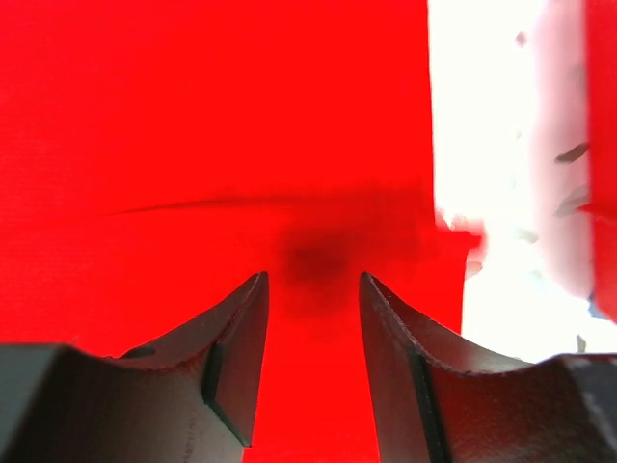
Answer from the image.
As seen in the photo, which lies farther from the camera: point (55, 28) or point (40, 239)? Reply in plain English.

Looking at point (55, 28) and point (40, 239), the one further back is point (40, 239).

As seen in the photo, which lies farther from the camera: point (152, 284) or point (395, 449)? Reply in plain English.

Looking at point (152, 284) and point (395, 449), the one further back is point (152, 284).

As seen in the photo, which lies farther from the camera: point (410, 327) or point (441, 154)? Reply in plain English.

Looking at point (410, 327) and point (441, 154), the one further back is point (441, 154).

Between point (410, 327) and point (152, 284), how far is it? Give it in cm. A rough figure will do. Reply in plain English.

In the real scene, point (152, 284) and point (410, 327) are separated by 13 centimeters, point to point.

